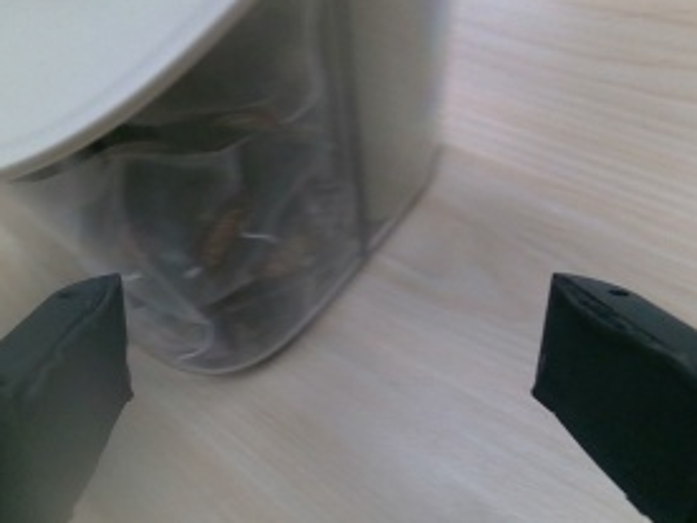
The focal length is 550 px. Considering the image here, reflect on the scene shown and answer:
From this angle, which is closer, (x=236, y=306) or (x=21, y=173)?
(x=21, y=173)

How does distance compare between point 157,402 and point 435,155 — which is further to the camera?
point 435,155

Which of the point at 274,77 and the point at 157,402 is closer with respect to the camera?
the point at 274,77

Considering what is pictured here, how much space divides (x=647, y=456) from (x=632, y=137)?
175 mm

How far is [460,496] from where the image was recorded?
153 mm

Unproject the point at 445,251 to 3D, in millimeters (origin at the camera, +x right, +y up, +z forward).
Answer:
(34, 4, 201)

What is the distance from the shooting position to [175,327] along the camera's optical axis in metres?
0.151

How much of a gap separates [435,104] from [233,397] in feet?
0.395

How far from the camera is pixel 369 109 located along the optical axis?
0.152m

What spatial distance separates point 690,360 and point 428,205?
5.69 inches

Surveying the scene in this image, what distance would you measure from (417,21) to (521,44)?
0.437 feet

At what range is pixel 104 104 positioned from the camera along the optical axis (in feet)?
0.287

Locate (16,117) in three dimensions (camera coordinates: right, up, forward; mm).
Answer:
(-60, 26, 92)

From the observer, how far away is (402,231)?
8.22 inches

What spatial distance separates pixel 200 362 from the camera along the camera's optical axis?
17.0cm

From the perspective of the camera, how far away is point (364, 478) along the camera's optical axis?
6.20 inches

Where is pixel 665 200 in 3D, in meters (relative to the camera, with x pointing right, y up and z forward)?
(0.110, 0.021, 0.205)

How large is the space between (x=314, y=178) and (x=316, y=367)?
0.066 metres

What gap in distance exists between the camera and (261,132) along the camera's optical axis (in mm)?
124

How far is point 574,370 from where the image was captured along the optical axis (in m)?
0.093

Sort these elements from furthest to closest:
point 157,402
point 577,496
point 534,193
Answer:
point 534,193 → point 157,402 → point 577,496

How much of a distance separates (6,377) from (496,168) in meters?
0.195

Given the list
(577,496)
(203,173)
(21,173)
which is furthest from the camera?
(577,496)
